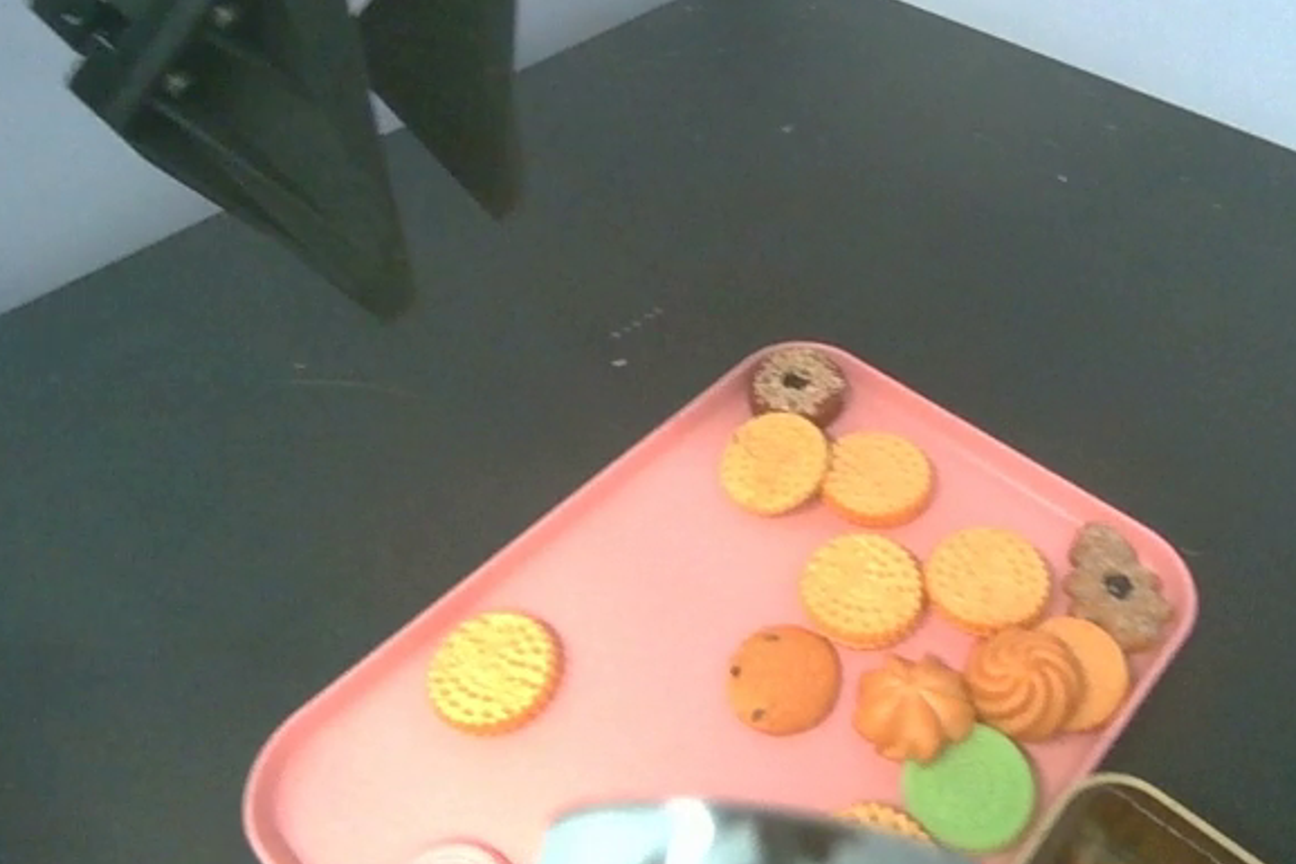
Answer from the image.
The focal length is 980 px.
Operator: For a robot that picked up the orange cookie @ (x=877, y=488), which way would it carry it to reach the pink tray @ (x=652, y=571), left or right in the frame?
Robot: left
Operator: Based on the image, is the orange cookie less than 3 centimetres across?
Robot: no
